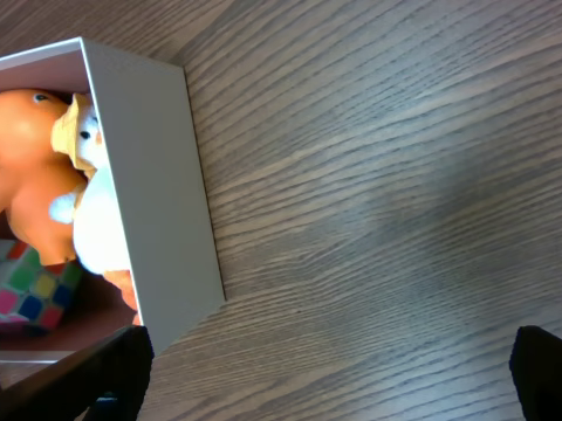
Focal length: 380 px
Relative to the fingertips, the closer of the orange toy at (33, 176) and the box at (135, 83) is the box.
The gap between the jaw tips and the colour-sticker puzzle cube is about two hundred ninety-nine millimetres.
